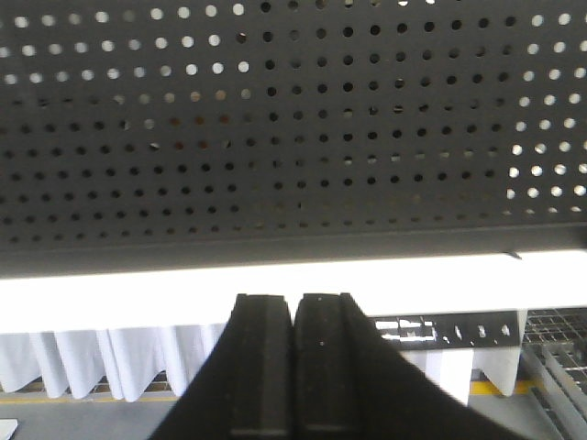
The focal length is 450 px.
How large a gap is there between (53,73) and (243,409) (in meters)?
0.286

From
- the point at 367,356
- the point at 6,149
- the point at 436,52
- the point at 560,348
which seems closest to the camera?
the point at 367,356

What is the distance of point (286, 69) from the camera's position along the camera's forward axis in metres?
0.287

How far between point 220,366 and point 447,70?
25.6 cm

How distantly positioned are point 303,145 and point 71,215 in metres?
0.177

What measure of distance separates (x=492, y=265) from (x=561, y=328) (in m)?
1.127

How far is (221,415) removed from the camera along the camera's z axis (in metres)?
0.069

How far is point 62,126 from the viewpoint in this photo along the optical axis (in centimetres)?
30.5

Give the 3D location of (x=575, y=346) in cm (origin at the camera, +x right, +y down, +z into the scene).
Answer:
(71.0, 35.8, 115.2)

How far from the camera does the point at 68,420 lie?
122.6 centimetres

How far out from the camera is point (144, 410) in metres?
1.244

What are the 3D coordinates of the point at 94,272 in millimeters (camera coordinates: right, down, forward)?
(-149, 51, 341)

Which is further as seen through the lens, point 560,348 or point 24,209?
point 560,348

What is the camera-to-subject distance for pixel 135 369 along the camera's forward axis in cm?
121.6

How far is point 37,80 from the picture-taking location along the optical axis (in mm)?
292

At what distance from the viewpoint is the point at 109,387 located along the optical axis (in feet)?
4.206

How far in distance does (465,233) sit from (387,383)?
28.0 centimetres

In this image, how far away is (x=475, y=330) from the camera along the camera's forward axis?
0.315 meters

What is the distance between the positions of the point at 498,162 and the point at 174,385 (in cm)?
115.8

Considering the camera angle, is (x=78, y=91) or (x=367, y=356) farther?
(x=78, y=91)

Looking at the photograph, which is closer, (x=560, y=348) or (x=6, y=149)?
(x=6, y=149)

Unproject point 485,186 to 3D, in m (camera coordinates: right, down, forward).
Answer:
(0.135, -0.012, 0.321)

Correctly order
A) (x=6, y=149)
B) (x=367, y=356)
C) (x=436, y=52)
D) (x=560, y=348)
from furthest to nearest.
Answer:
(x=560, y=348)
(x=6, y=149)
(x=436, y=52)
(x=367, y=356)
